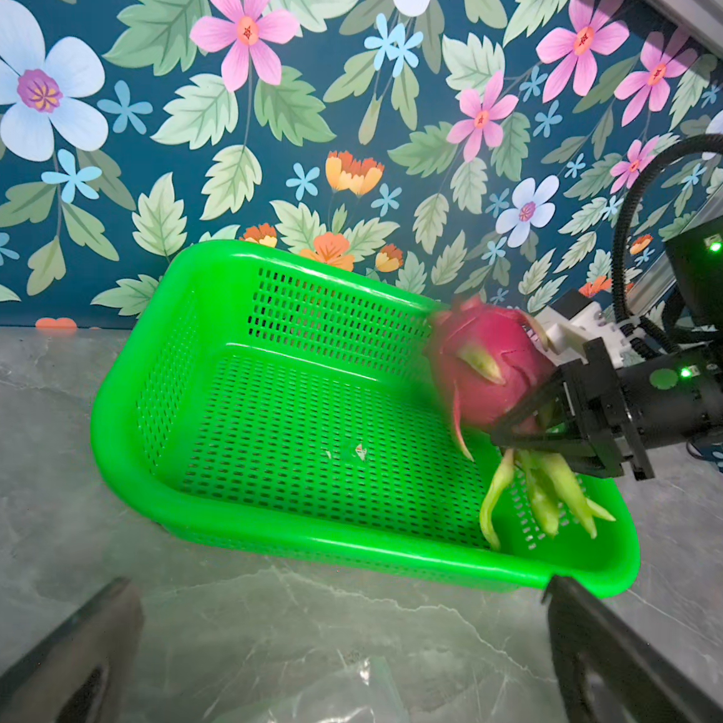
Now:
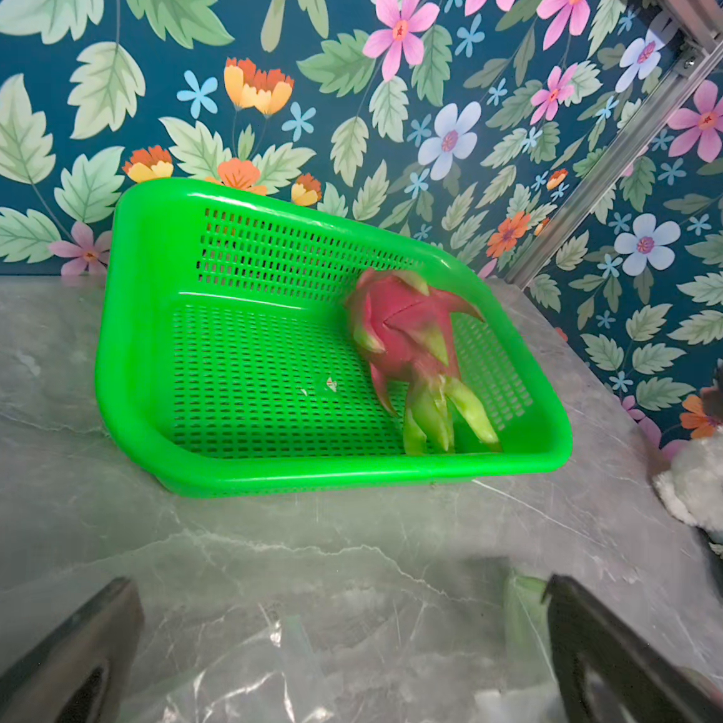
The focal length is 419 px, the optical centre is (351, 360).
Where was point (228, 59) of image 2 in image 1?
[330, 152]
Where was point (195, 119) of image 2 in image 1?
[299, 201]
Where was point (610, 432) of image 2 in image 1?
[717, 514]
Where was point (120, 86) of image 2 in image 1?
[242, 177]
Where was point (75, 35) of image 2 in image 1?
[214, 141]
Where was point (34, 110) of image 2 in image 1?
[176, 199]
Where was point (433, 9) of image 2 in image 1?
[512, 99]
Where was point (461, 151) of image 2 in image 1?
[538, 220]
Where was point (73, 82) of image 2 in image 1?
[208, 176]
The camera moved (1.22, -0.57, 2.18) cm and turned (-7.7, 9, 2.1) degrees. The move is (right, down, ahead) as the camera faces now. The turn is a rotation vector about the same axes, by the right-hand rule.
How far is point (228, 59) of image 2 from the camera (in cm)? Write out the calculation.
In image 1: (330, 152)
Lens distortion: small, but non-square pixels can throw off triangulation
Depth ≈ 33.1 cm
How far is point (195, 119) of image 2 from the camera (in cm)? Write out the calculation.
In image 1: (299, 201)
Lens distortion: small, but non-square pixels can throw off triangulation
Depth ≈ 34.9 cm
